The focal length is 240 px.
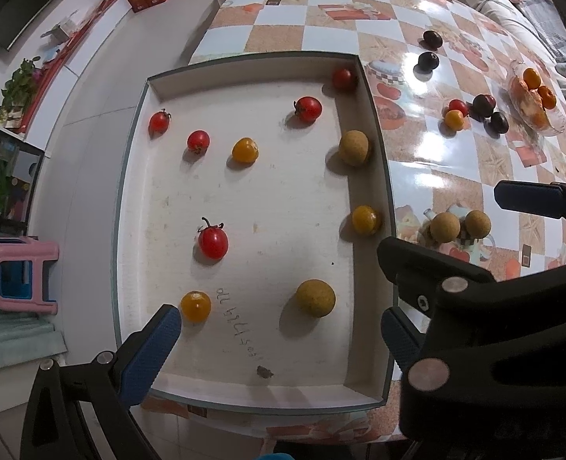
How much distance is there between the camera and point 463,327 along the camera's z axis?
0.128 ft

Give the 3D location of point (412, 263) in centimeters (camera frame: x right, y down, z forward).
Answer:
(4.3, 1.1, 7.1)

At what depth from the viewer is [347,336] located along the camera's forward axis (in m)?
0.166

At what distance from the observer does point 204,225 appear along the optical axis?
0.185m

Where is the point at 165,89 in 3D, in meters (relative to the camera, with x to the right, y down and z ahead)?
(-0.118, -0.143, 0.194)

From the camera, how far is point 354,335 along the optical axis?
0.166 meters

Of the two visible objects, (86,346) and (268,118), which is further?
(86,346)

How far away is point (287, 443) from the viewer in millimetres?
153

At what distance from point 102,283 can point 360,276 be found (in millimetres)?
1028

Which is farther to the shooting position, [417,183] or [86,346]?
[86,346]

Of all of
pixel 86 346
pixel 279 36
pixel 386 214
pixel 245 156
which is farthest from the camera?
pixel 86 346

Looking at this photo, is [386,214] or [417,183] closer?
[386,214]

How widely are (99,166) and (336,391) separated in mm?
1217

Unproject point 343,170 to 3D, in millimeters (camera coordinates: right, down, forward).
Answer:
(49, -48, 186)

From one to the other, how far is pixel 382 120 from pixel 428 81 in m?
0.101

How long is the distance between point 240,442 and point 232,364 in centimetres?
82.6

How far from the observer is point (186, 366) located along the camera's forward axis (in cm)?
16.9

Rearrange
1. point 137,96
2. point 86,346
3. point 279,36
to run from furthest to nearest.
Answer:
point 137,96
point 86,346
point 279,36

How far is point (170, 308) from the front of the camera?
96 millimetres

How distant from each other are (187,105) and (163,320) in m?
0.208

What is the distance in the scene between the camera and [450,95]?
195 mm

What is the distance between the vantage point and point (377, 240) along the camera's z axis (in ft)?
0.556

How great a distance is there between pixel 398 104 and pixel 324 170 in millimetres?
114
